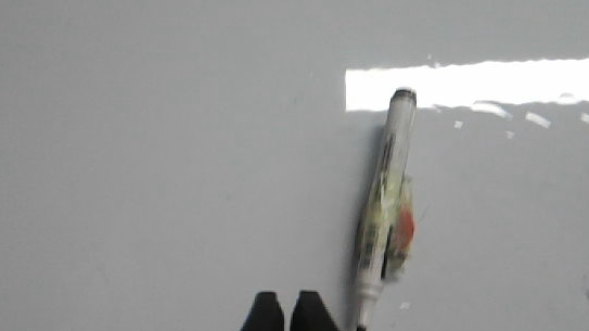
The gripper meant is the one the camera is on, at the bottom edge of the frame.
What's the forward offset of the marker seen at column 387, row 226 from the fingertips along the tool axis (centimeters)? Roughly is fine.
15 centimeters
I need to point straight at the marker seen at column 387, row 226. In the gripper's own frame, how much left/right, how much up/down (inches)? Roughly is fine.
Right by 2 inches; down by 2 inches
